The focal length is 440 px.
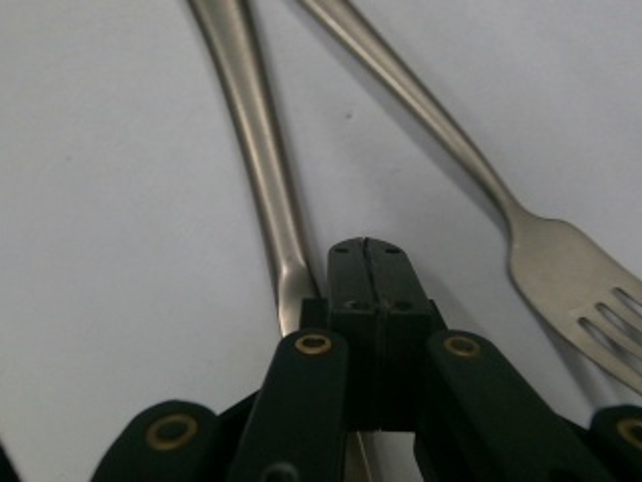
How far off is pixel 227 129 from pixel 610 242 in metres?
0.103

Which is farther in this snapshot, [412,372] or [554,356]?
[554,356]

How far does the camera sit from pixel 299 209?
113mm

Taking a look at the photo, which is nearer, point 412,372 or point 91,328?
point 412,372

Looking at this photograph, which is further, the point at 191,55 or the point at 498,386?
the point at 191,55

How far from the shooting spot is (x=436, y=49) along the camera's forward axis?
4.69 inches

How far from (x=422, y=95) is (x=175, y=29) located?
2.82 inches

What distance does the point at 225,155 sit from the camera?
0.116 m

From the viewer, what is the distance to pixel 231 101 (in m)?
0.117

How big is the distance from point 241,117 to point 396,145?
42 millimetres

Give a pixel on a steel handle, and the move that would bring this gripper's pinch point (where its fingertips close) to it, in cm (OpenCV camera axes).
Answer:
(251, 131), offset (-2.6, -3.8, 0.3)

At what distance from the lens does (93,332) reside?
11.1 centimetres

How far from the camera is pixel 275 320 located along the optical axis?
10.8 cm

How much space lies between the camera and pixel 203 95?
0.119 m

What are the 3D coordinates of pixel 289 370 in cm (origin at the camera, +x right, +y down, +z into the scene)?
(-0.5, 1.9, 6.4)

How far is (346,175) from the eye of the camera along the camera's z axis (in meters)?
0.115

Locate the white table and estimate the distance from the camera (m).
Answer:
[45, 151], 0.118 m

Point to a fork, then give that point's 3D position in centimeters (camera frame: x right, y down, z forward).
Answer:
(538, 250), at (5.3, 0.2, 10.5)

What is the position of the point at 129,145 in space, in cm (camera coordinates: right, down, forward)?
(-5.2, -2.6, 11.8)

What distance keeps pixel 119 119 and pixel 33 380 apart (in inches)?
2.83
